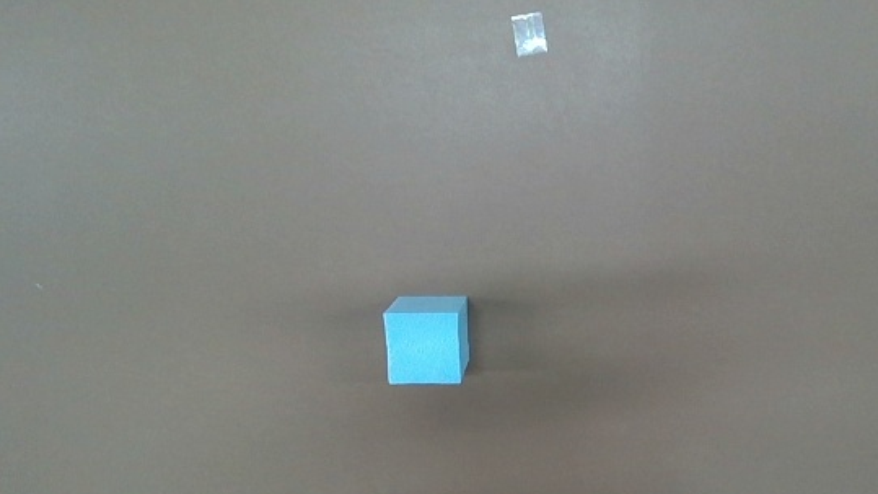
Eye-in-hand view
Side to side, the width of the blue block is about 7 centimeters.
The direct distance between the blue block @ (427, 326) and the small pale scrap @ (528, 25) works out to 25 centimeters.
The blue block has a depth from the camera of 51 centimeters.
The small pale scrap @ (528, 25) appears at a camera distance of 49 centimeters.
